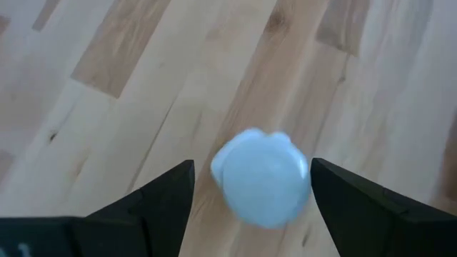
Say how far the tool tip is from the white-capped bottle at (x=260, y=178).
0.9 cm
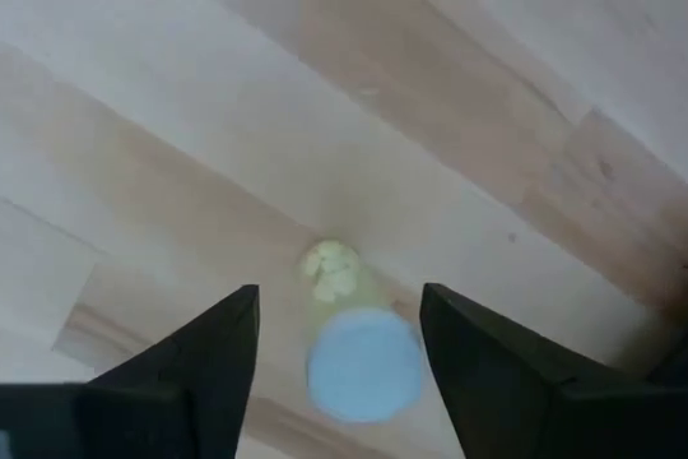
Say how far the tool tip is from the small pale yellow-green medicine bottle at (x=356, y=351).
2.0 cm
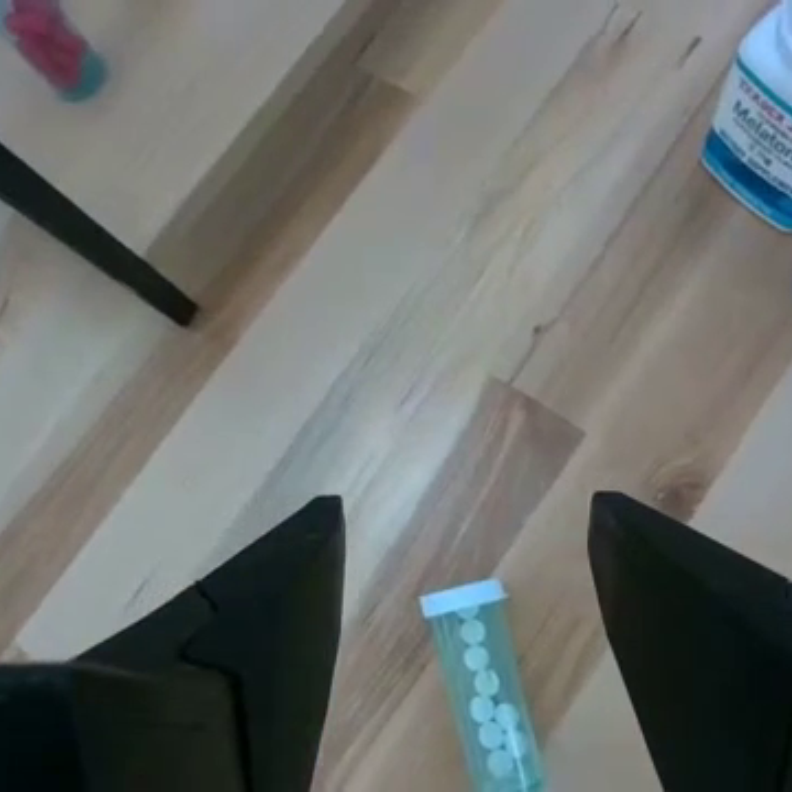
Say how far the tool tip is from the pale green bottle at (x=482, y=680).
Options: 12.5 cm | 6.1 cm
12.5 cm
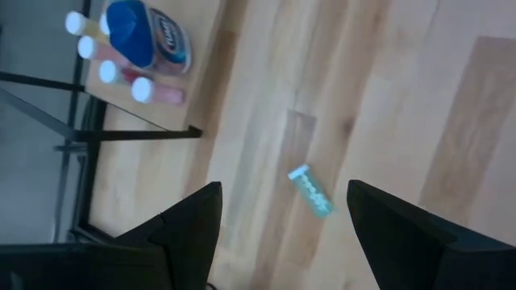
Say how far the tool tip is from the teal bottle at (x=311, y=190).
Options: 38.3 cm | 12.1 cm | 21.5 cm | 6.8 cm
21.5 cm
